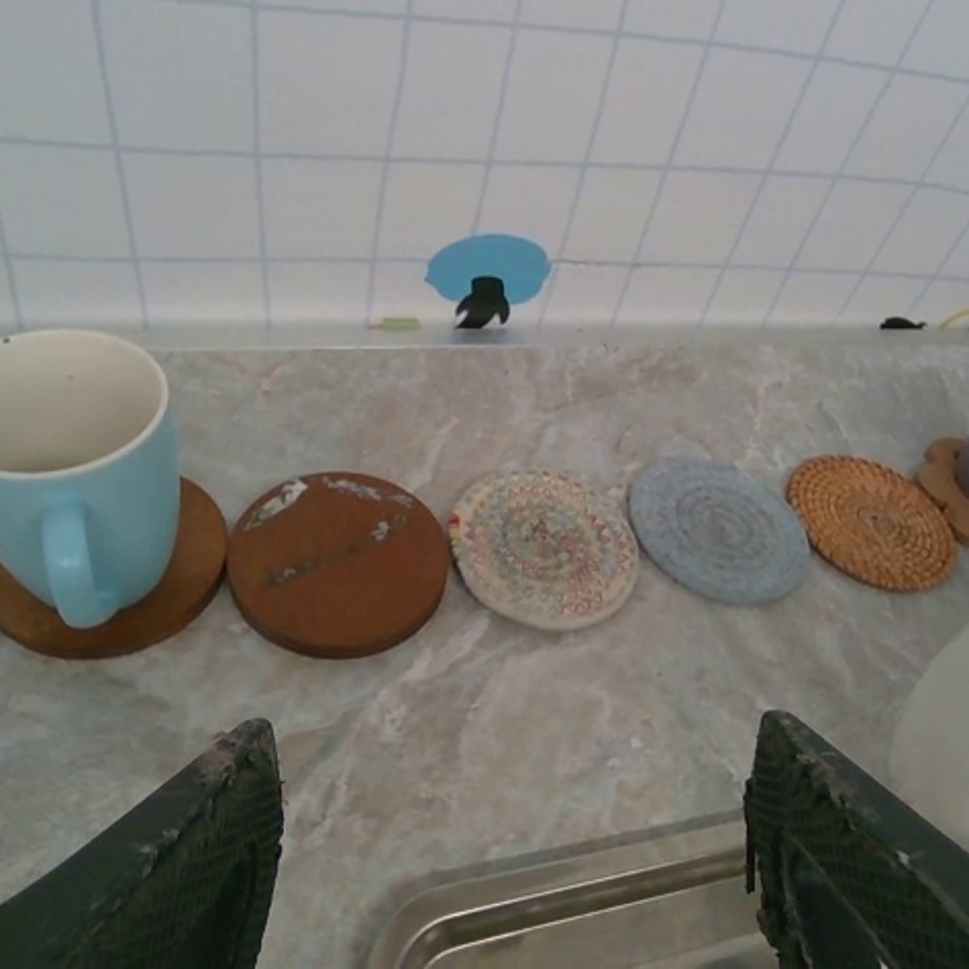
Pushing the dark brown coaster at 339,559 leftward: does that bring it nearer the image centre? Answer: no
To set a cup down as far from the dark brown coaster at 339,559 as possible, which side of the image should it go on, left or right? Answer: right
